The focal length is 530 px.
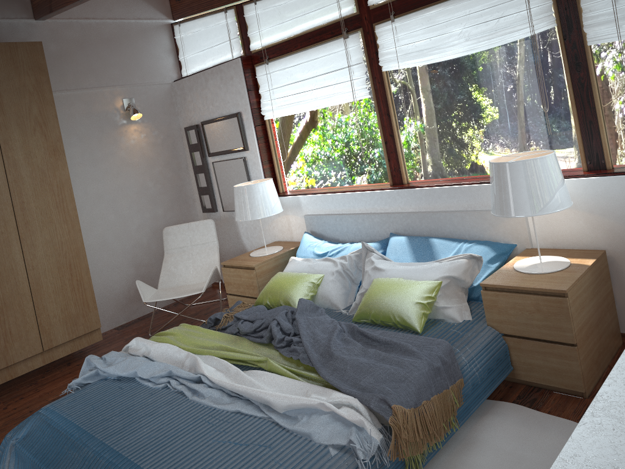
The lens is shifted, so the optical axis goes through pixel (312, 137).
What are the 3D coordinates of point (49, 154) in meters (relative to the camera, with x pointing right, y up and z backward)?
(-2.02, -0.13, -4.09)

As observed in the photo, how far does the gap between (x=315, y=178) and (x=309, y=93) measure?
728mm

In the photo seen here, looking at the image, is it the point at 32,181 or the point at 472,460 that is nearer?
the point at 472,460

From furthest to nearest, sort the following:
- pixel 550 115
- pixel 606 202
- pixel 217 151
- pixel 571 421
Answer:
pixel 217 151, pixel 550 115, pixel 606 202, pixel 571 421

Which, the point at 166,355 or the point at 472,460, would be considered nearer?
the point at 472,460

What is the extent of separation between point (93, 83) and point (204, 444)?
3728mm

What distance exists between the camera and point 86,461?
223 cm

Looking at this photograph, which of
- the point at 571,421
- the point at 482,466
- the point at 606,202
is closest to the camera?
the point at 482,466

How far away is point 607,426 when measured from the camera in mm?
899

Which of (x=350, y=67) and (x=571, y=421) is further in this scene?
(x=350, y=67)

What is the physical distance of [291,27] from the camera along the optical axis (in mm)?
4419

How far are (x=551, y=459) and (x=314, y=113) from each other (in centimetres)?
290

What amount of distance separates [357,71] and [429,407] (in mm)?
2486

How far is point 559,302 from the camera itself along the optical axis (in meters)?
2.45

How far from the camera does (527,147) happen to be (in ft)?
10.6

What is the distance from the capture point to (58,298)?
401 centimetres

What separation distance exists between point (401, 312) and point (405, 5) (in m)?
2.02

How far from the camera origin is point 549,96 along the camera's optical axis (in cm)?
309

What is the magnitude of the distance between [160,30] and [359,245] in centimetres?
322

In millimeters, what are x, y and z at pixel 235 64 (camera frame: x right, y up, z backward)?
(-698, 663, -4815)

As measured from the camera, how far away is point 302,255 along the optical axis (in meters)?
4.07

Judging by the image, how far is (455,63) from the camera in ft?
11.4

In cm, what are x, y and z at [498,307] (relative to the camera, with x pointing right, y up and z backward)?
(93, -85, -266)
